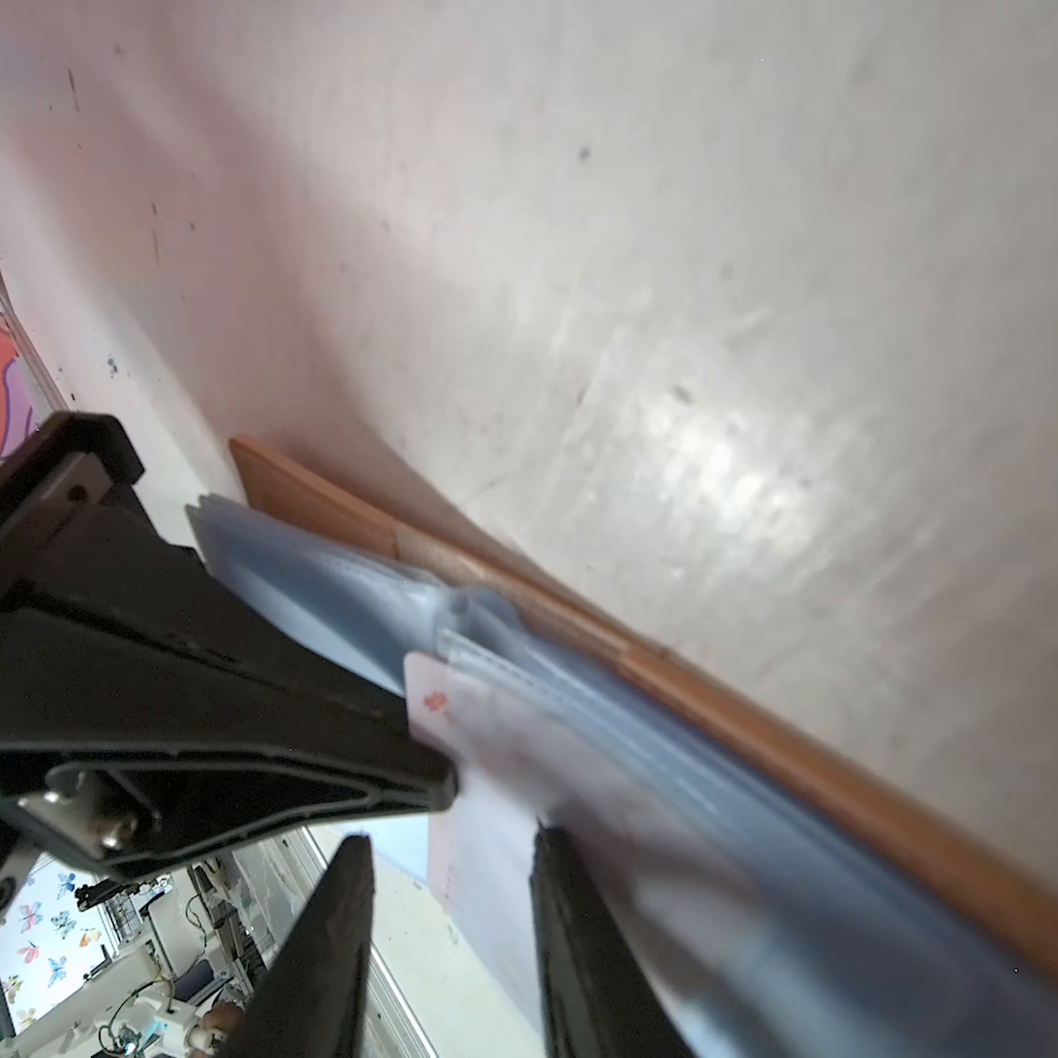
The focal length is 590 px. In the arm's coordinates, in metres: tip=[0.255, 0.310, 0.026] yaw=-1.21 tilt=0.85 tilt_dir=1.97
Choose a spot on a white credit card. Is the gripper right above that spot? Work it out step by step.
White credit card: at (449, 725)
Spot straight below the gripper: (512, 823)
Offset right in the image ≈ -0.013 m
Offset up in the image ≈ 0.013 m
Image right, in the arm's axes = (cos(yaw), sin(yaw)) = (cos(-1.21), sin(-1.21)) = (0.353, -0.936)
Image up, in the arm's axes = (-sin(yaw), cos(yaw)) = (0.936, 0.353)
Move = offset right · image right + offset up · image up = -0.013 · (0.353, -0.936) + 0.013 · (0.936, 0.353) = (0.008, 0.017) m
New position = tip + move = (0.255, 0.310) + (0.008, 0.017) = (0.263, 0.327) m
Distance to move = √(0.008² + 0.017²) = 0.019 m
Lined up (within 0.02 m)? 0.019 < 0.02, so yes
